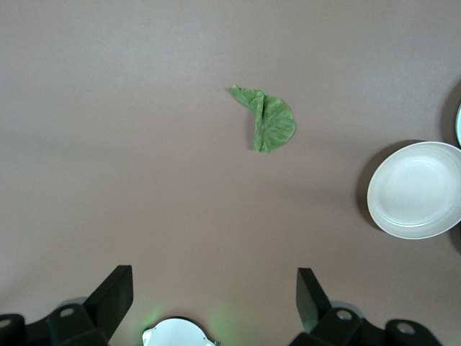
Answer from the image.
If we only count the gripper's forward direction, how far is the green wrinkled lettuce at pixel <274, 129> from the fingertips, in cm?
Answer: 38.6
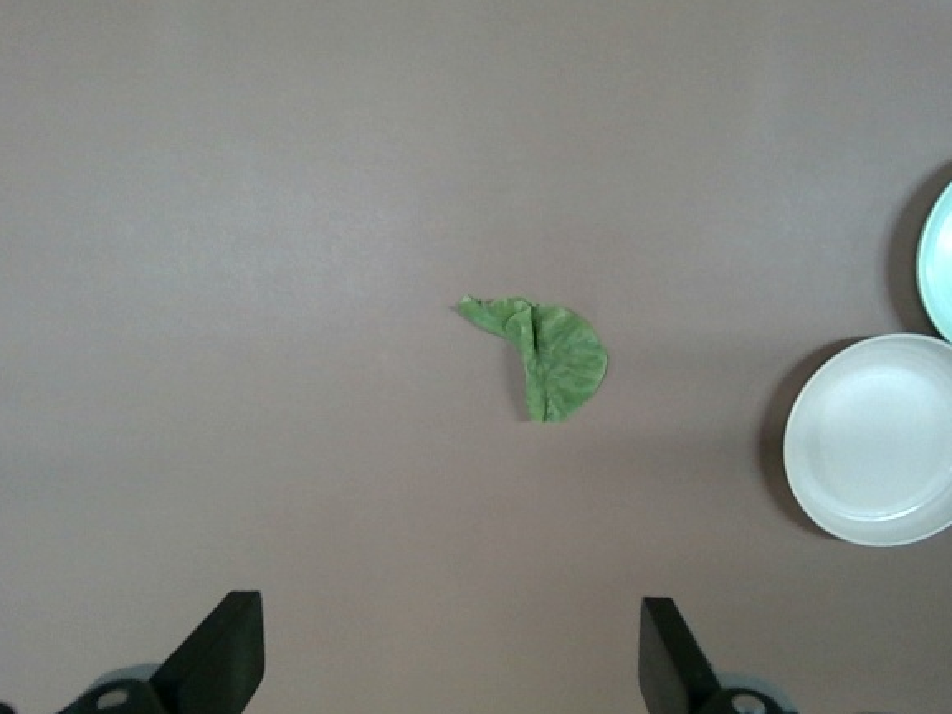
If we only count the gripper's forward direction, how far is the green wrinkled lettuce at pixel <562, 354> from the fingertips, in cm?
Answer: 42.9
